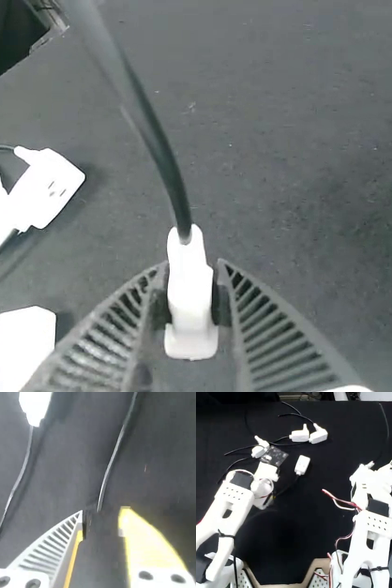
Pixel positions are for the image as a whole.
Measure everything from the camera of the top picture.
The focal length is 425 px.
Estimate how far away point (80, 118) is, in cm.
32.1
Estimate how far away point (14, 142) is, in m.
0.334
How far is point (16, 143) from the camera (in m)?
0.333
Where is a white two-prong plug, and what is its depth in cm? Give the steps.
Position in the image: (188, 306)
Edges: (167, 292), (211, 292)
Apparent span = 211 - 167 = 44 px
Physical span ≈ 1.3 cm
Distance = focal length · physical span / apparent span = 425 · 1.3 / 44 = 12.6 cm
